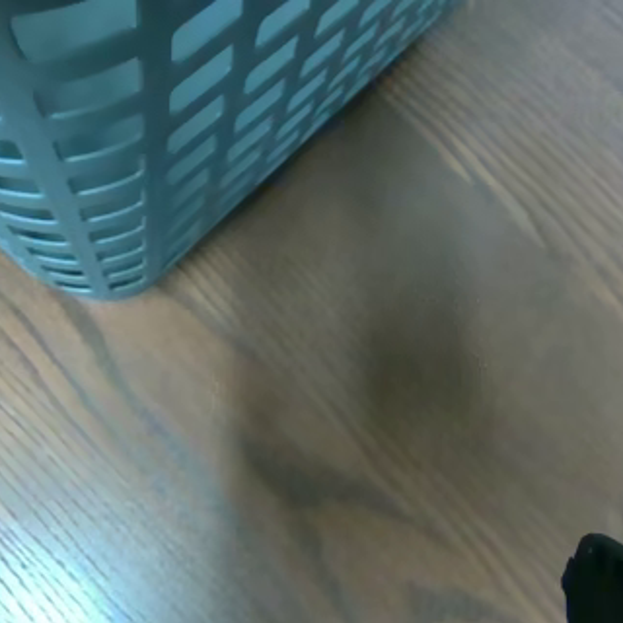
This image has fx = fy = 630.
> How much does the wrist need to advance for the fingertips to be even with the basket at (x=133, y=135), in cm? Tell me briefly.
11.4 cm or so.
